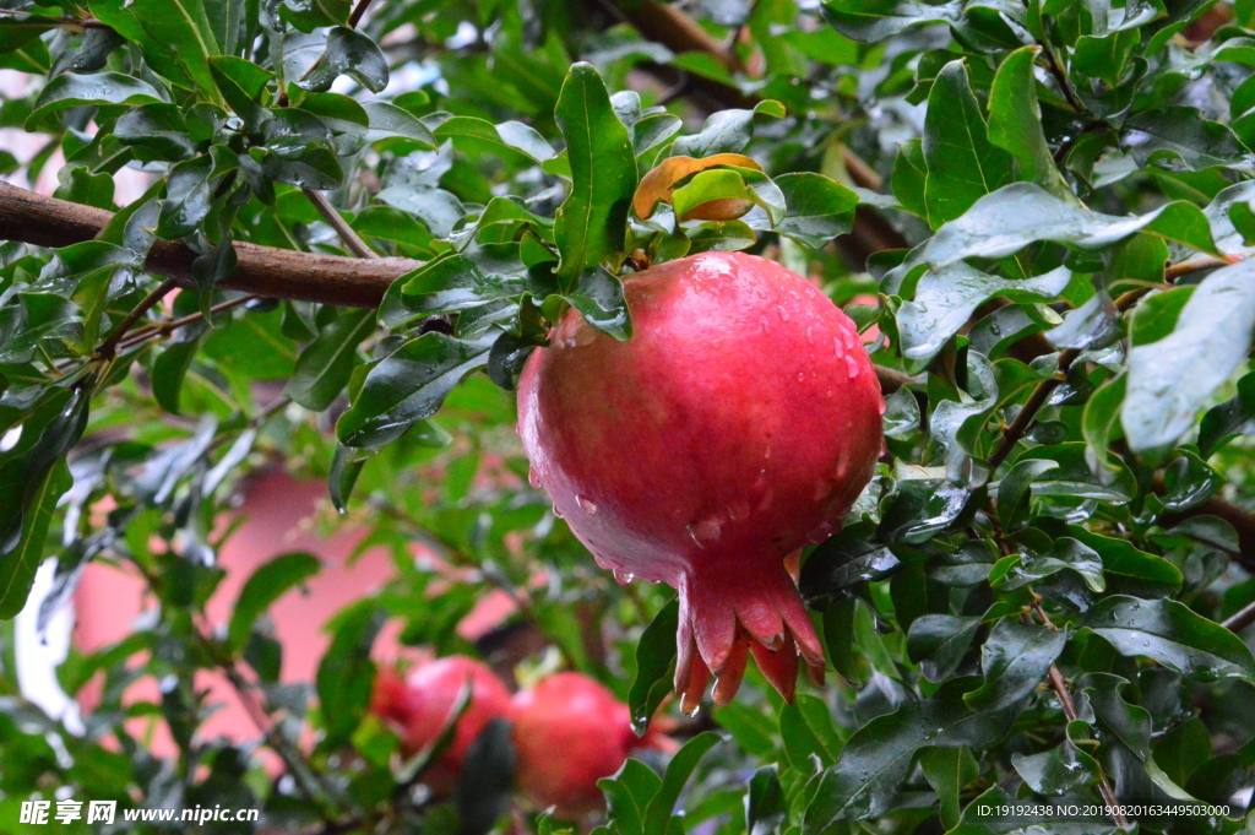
Question: What distance is the pomegranate at (711, 453) from the camera at?
Answer: 37.4 cm

Question: How far is the surface at (749, 629) from me, looking through this camera?
Answer: 39.3 cm

Question: How far is the green leaf at (1057, 224) from where the picture was taken?
Answer: 34.1 cm

Question: Tell me whether the surface at (770, 324) is closer to the camera than the surface at (830, 220). Write 1 for yes and 0 for no.
Answer: 1

Question: Find the distance between the thin twig at (1073, 357) and the camera.
Answer: 42.3 cm

